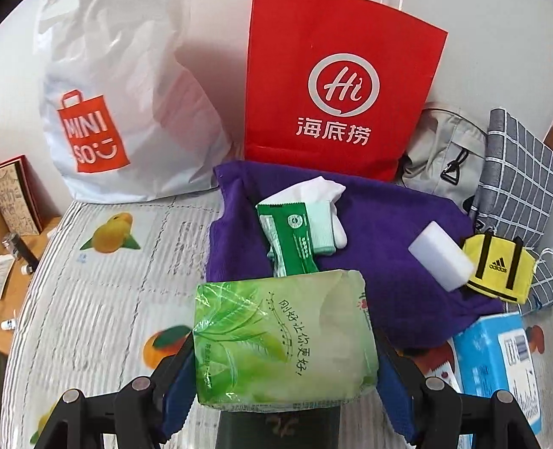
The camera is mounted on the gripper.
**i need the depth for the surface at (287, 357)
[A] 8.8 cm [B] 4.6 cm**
[A]

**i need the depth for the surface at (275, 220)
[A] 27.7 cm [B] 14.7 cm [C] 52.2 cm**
[A]

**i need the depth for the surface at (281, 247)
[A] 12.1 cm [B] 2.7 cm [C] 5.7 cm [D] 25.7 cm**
[D]

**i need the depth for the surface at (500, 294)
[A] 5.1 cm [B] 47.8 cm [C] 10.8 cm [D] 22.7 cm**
[D]

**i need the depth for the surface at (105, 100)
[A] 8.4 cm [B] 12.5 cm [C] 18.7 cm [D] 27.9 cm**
[C]

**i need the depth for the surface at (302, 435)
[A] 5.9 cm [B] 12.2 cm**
[B]

